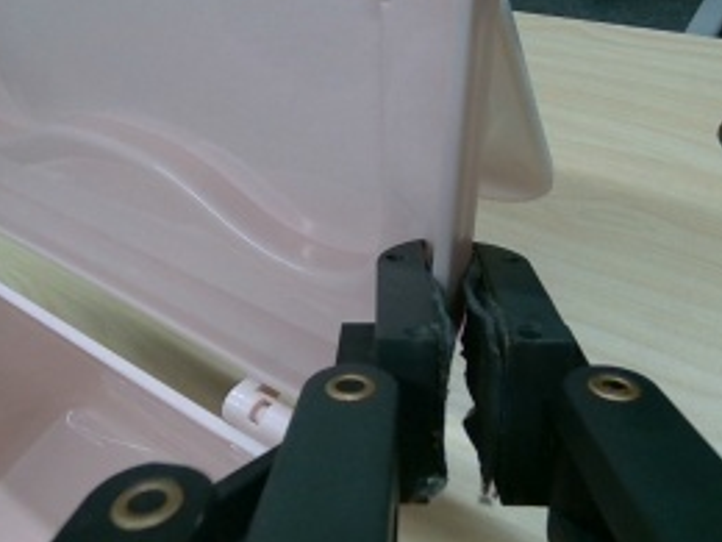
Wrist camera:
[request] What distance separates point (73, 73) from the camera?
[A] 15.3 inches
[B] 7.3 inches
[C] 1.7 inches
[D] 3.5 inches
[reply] B
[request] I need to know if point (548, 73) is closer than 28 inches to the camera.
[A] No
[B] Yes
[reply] B
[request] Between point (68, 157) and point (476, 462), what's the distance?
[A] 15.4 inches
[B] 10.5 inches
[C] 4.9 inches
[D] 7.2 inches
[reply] D
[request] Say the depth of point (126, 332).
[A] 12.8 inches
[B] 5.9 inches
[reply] A
